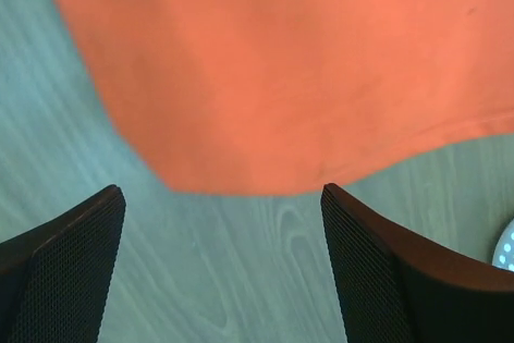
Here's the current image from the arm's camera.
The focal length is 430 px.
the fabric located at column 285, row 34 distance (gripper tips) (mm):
129
